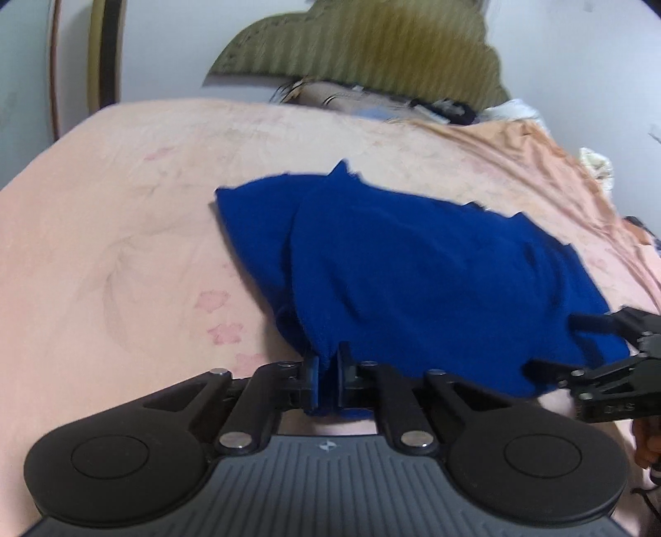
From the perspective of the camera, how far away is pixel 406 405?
0.073 meters

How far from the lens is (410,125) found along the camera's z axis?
0.714m

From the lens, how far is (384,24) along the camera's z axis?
1.119m

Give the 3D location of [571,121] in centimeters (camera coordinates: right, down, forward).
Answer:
(176.1, -111.7, 150.5)

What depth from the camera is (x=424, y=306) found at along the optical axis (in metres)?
0.201

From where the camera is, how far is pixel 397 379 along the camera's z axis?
0.288 feet

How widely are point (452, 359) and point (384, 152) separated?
15.71 inches

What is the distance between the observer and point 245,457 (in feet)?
0.178

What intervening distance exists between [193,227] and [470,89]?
6.751 ft

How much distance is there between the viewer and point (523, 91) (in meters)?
1.746

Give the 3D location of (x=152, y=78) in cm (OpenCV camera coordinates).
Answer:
(-72.8, -82.2, 94.3)

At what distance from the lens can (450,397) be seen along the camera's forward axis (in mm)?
75

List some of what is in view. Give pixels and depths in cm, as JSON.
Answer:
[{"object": "bed", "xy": [103, 231], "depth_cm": 20.6}]

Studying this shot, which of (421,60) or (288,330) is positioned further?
(421,60)

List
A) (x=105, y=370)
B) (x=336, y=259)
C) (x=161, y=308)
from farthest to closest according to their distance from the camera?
(x=336, y=259), (x=161, y=308), (x=105, y=370)

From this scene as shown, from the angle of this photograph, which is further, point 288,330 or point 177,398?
point 288,330

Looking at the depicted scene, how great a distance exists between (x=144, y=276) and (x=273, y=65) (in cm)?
130.3

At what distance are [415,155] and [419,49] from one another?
130.0cm
